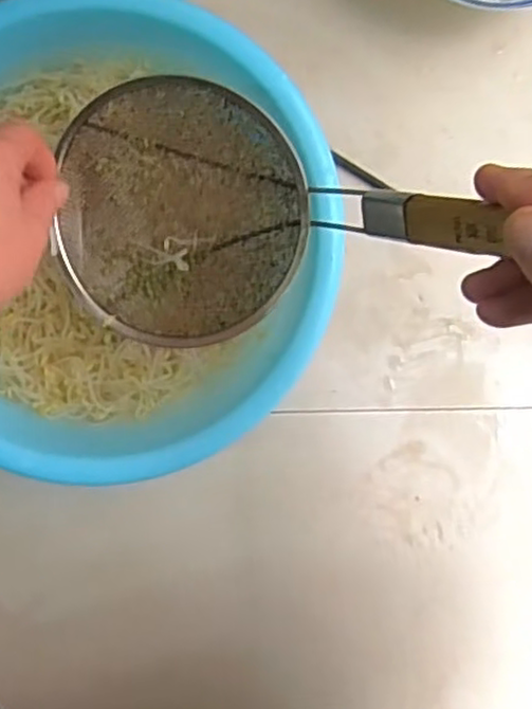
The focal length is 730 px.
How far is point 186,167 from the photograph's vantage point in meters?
0.503

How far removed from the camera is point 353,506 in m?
0.641

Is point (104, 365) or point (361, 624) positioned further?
point (361, 624)

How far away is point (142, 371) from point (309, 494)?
187 millimetres

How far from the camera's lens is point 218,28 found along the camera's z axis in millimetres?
495

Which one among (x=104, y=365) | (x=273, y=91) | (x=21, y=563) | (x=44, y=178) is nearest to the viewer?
(x=44, y=178)

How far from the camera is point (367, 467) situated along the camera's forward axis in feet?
2.094

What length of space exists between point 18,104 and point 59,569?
386 mm

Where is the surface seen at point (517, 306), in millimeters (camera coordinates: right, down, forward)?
(106, -21, 313)

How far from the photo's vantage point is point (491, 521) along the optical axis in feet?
2.108

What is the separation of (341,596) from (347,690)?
7.7cm

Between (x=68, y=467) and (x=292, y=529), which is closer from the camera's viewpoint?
(x=68, y=467)

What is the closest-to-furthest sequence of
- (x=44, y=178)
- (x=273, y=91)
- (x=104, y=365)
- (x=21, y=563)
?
1. (x=44, y=178)
2. (x=273, y=91)
3. (x=104, y=365)
4. (x=21, y=563)

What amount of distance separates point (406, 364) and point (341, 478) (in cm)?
11.2

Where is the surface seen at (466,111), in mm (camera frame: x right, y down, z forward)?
(172, -208, 613)

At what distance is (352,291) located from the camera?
0.616m

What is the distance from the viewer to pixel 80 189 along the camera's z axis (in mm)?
499

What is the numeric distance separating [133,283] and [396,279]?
22.8 centimetres

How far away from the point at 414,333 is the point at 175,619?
32.1cm

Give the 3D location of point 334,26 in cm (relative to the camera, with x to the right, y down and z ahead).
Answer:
(6.0, -28.3, 60.7)

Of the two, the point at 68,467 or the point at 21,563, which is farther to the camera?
the point at 21,563

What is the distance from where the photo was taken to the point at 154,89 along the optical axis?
1.525 ft

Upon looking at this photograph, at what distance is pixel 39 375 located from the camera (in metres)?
0.555
